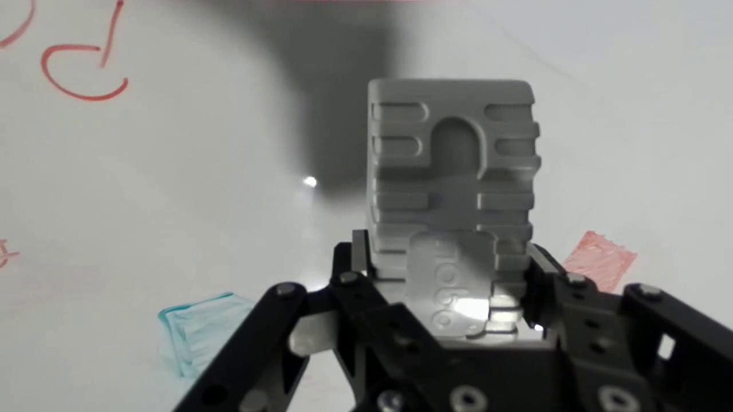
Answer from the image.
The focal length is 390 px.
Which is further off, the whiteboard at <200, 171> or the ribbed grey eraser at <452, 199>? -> The whiteboard.
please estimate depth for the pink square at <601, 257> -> Roughly 32 cm.
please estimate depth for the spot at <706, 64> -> Roughly 29 cm.
